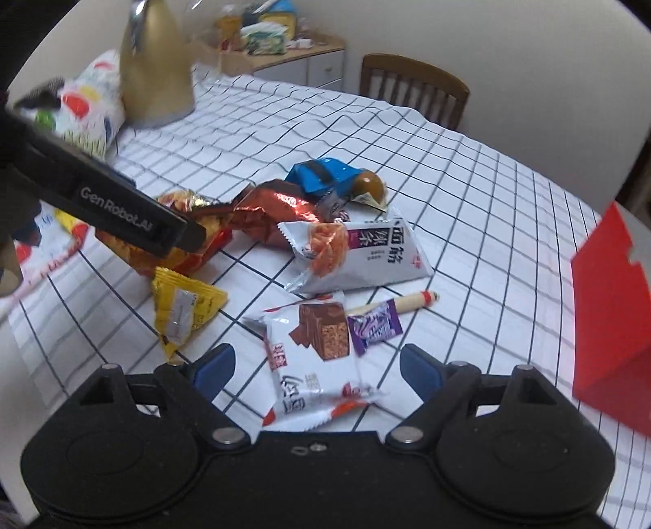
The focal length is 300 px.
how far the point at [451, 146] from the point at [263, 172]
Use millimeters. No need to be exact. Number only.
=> 320
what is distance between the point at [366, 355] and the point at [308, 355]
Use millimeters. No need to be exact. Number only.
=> 53
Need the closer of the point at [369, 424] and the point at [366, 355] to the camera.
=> point at [369, 424]
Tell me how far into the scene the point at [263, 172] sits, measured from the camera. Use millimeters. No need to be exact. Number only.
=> 336
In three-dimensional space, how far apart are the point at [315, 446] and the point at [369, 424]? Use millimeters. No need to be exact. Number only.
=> 141
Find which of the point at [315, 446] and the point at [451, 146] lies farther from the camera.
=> point at [451, 146]
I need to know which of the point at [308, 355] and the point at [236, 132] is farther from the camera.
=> point at [236, 132]
